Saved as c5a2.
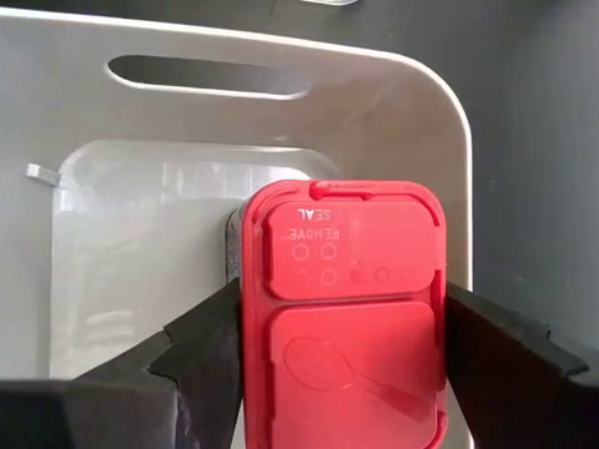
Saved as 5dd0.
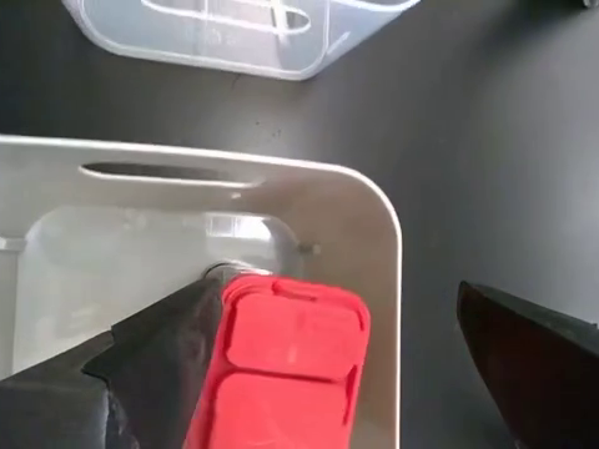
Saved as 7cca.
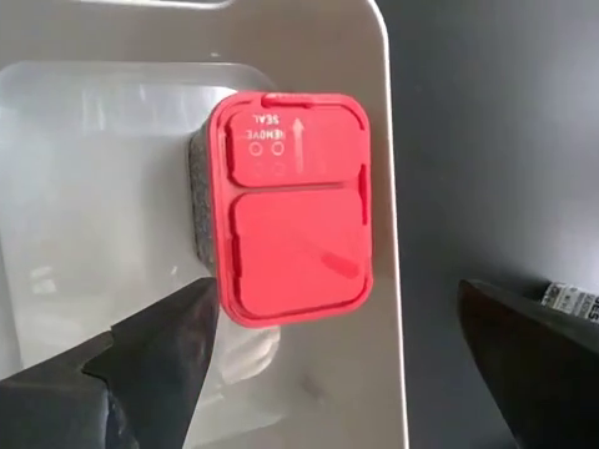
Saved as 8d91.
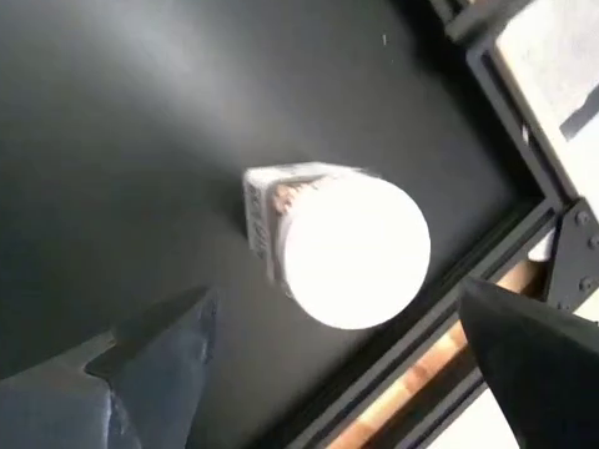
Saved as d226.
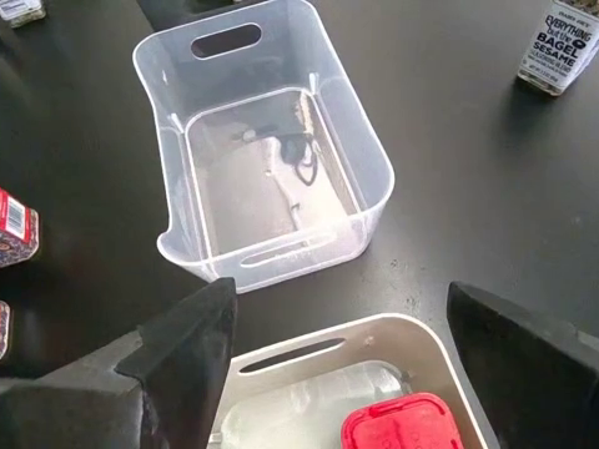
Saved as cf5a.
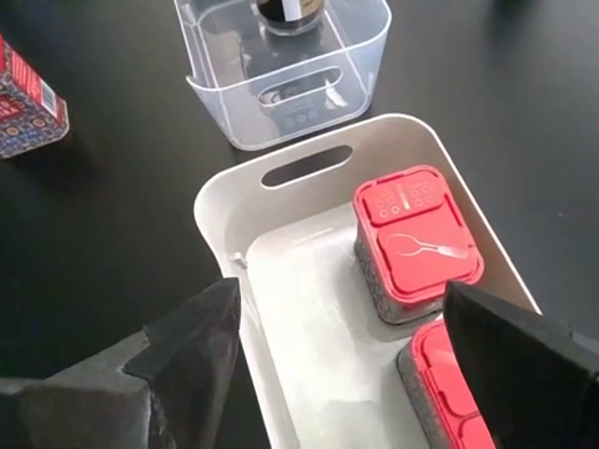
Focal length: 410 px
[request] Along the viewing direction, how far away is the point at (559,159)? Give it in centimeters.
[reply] 28.9
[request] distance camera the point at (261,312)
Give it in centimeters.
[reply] 26.8
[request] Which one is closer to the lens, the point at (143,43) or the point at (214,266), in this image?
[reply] point at (214,266)
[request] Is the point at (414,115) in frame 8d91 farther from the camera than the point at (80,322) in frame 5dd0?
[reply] yes
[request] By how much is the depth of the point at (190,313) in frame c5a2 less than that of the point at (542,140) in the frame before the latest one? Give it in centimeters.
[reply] 24.4
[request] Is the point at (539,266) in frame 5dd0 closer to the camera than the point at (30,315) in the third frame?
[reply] no
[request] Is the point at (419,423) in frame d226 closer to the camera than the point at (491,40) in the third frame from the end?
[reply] yes
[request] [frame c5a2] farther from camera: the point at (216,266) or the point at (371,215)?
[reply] point at (216,266)
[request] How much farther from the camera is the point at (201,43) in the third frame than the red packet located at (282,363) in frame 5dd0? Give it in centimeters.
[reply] 4.7
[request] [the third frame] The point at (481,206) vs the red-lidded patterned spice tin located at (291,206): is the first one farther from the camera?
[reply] yes
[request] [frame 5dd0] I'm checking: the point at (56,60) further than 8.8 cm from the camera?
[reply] yes
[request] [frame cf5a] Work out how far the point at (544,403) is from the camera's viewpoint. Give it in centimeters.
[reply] 6.6
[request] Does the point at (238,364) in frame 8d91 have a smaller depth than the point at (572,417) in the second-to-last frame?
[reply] no
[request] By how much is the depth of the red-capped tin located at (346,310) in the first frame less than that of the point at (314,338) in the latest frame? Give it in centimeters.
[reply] 16.8
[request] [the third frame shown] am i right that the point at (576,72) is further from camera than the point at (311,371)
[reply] yes
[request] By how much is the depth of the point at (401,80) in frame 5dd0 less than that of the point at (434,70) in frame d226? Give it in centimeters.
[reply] 13.6
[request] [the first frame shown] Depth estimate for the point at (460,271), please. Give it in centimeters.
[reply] 11.2
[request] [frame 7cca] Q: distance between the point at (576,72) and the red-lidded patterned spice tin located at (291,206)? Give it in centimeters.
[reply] 26.5
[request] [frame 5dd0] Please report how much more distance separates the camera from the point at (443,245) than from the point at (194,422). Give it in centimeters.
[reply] 12.1
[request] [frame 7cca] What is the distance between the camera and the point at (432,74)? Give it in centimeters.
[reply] 23.0
